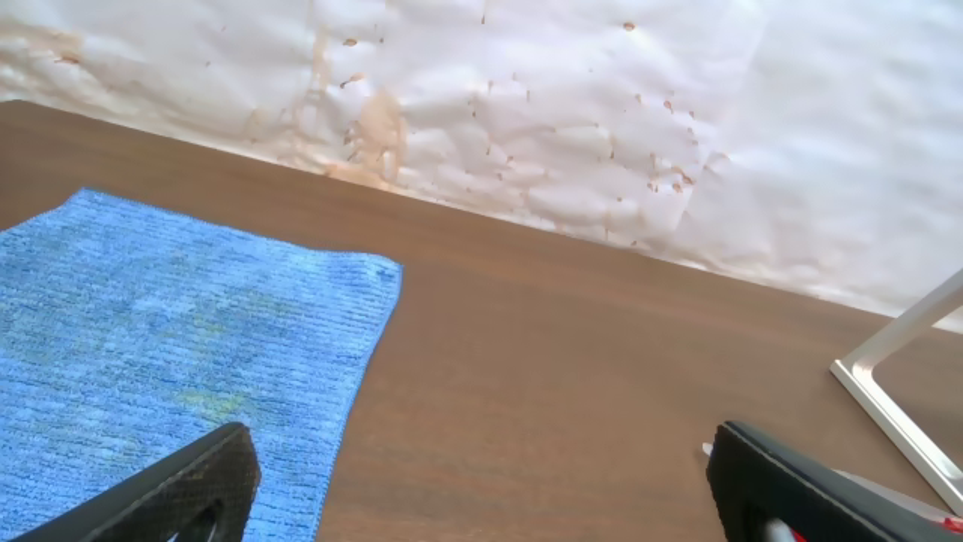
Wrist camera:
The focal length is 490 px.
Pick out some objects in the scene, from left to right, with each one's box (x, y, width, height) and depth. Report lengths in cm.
- blue cloth: [0, 190, 402, 352], 31.6 cm
- silver metal stand: [831, 271, 132, 245], 47.7 cm

